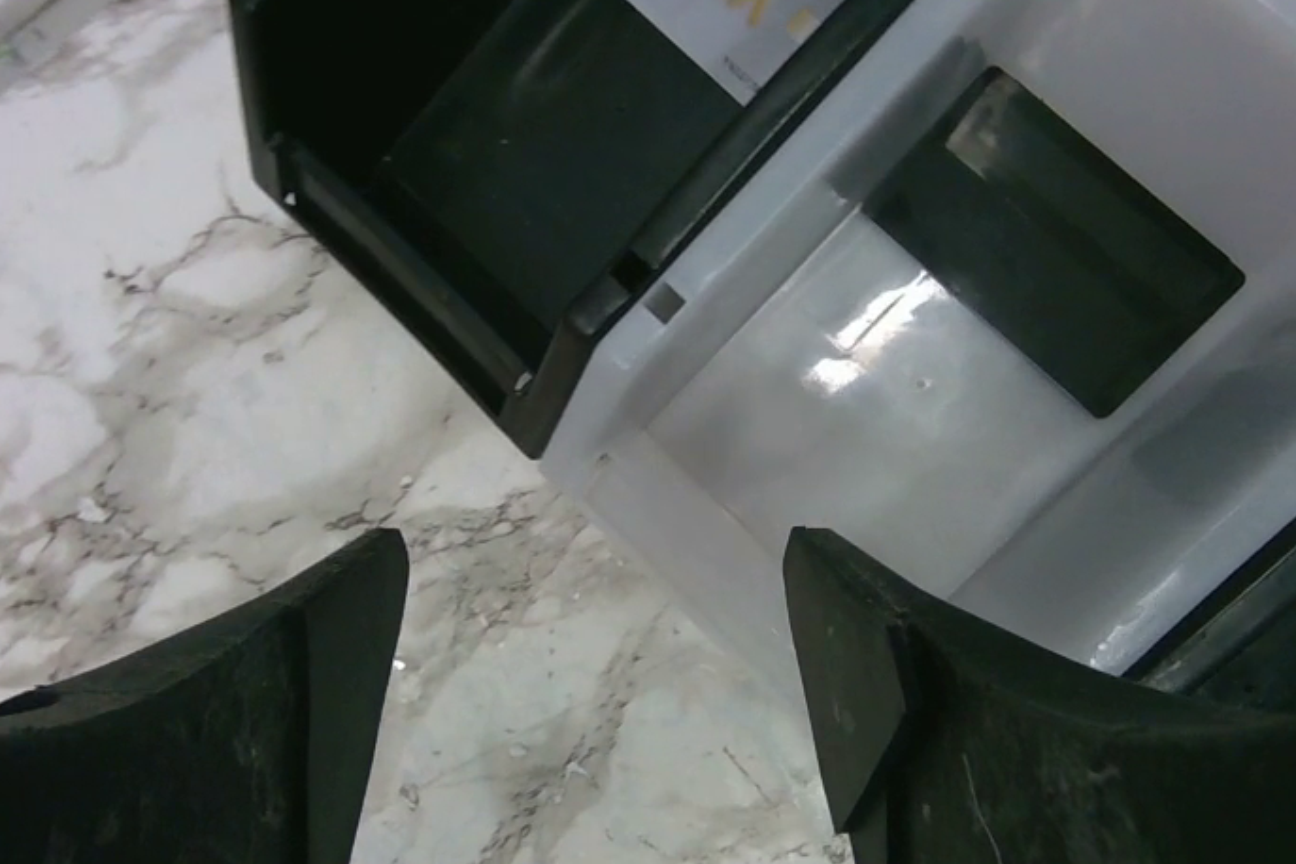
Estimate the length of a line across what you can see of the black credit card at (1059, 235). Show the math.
Actual size ~ 5.3 cm
Opposite edges: (987, 319), (1118, 168)
Size in pixels = sqrt((1118 - 987)**2 + (319 - 168)**2) = 200 px
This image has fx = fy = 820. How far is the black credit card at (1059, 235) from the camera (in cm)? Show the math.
Depth = focal length * actual size / size in pixels = 820 * 5.3 / 200 = 21.7 cm
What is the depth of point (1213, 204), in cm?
20.7
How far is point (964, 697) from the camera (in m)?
0.077
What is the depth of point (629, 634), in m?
0.254
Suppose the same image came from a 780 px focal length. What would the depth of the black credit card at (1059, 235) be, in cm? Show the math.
Depth = focal length * actual size / size in pixels = 780 * 5.3 / 200 = 20.7 cm
